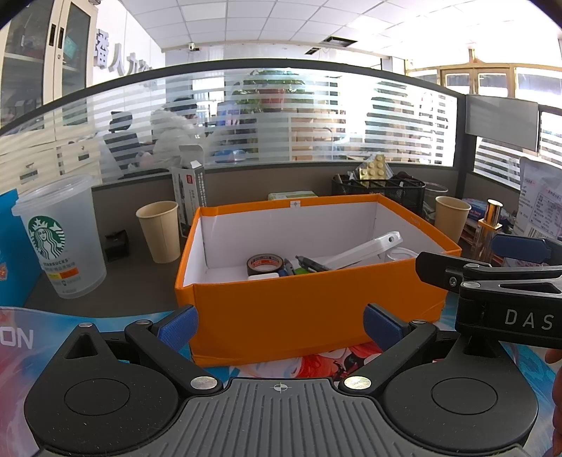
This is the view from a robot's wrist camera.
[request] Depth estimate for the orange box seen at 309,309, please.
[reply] 219 millimeters
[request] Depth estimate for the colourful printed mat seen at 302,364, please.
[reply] 245 millimeters
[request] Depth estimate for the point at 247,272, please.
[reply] 392 millimeters
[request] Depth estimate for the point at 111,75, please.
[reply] 1754 millimeters
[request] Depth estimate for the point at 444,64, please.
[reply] 3231 millimeters
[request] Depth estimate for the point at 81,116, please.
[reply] 379 millimeters
